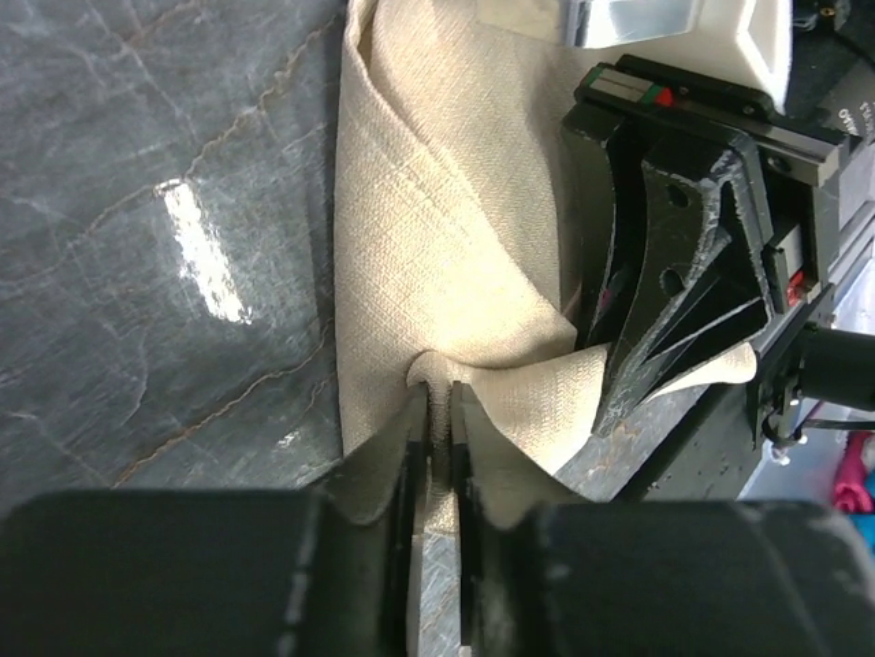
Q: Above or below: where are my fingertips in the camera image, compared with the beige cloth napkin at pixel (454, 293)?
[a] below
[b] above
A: a
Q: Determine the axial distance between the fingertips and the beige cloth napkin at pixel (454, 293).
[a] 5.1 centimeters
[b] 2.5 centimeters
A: b
